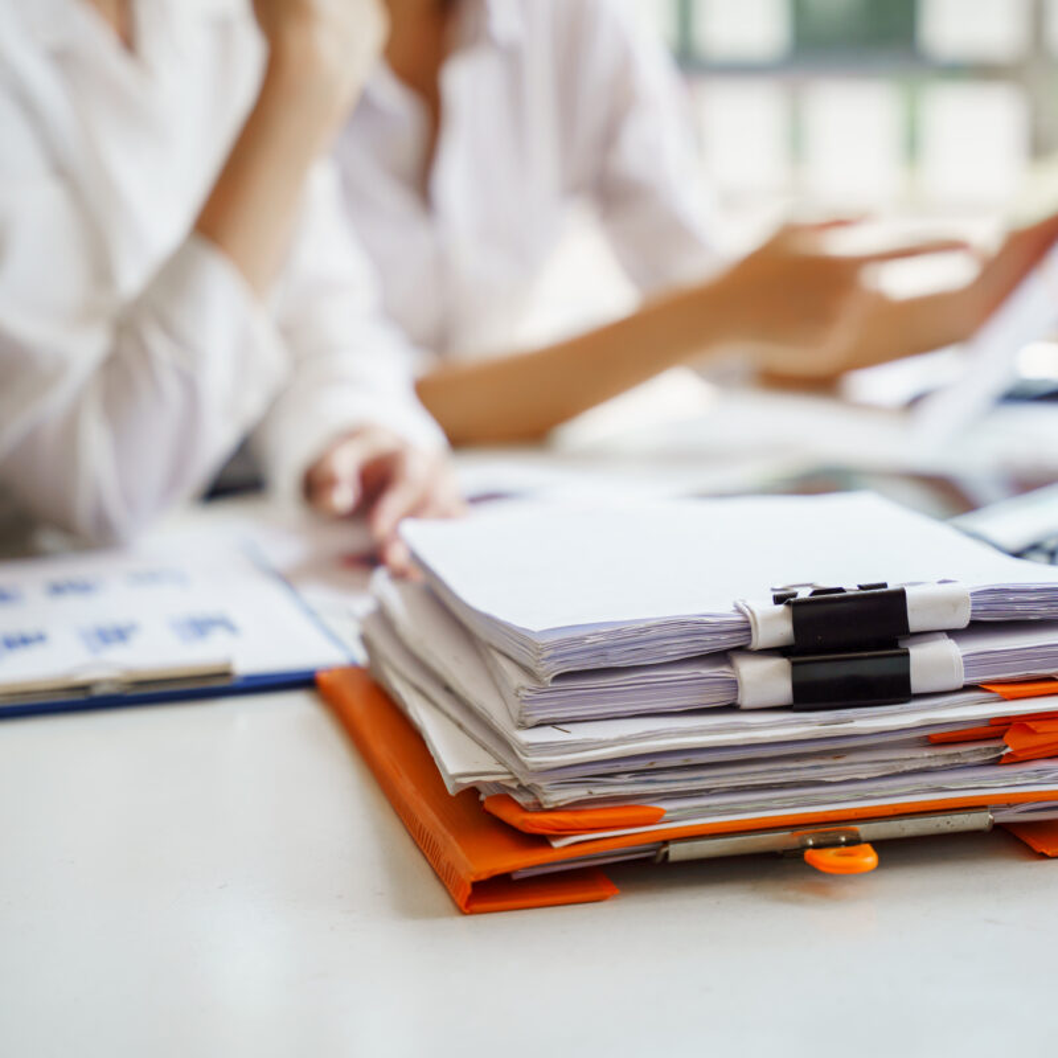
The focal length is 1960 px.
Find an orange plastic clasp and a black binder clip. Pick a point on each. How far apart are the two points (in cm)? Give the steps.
Orange plastic clasp: pixel (843, 860), depth: about 66.8 cm
Black binder clip: pixel (851, 679), depth: about 67.7 cm
Difference in the image plane: about 6.1 cm
Depth difference = 67.7 - 66.8 = 0.9 cm
Distance = sqrt(difference in the image plane^2 + depth difference^2) = sqrt(6.1^2 + 0.9^2) = 6.2 cm
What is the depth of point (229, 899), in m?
0.666
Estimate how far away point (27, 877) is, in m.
0.680
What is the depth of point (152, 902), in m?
0.666
